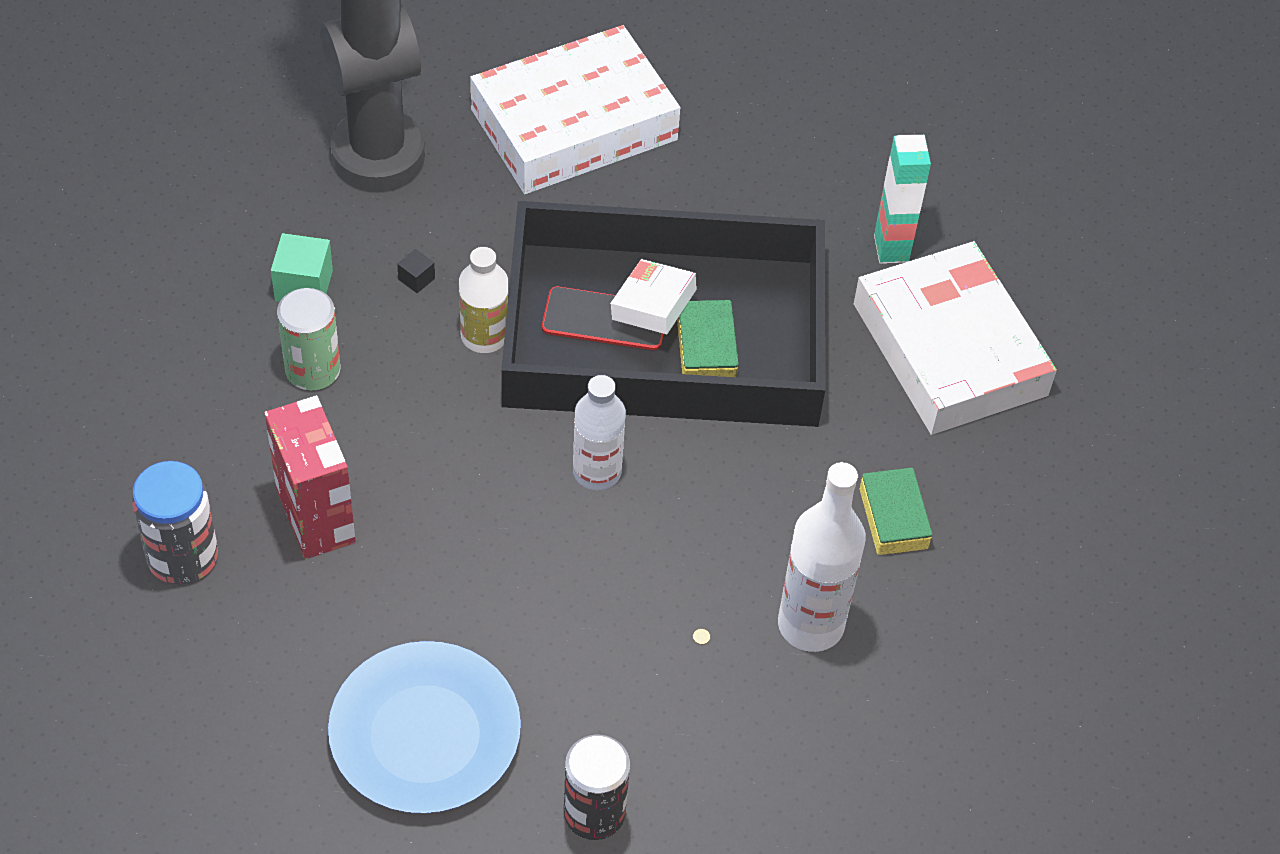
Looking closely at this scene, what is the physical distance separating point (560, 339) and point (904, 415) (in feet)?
1.403

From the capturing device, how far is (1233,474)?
8.935ft

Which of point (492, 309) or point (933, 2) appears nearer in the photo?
point (492, 309)

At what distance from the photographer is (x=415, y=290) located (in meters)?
2.820

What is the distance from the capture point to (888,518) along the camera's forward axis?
103.43 inches

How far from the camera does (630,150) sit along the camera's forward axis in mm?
2957

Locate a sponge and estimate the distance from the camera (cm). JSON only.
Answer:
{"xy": [708, 339], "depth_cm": 275.6}

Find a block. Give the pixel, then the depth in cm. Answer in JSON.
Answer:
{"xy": [301, 265], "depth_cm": 276.5}

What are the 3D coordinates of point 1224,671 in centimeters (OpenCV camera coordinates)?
(65.7, 27.5, 256.9)

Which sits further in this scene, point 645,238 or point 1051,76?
point 1051,76

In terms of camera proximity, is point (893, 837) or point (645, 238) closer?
point (893, 837)

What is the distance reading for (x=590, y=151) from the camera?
2.918 metres

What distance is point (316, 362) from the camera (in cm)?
268.4

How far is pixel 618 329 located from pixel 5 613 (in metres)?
0.795

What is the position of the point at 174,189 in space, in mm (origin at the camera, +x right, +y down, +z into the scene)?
(-591, -302, 2901)

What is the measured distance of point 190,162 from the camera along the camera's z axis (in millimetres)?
2928

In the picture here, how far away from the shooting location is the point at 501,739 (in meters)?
2.463

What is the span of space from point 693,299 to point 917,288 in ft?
0.906

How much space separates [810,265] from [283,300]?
0.665 m
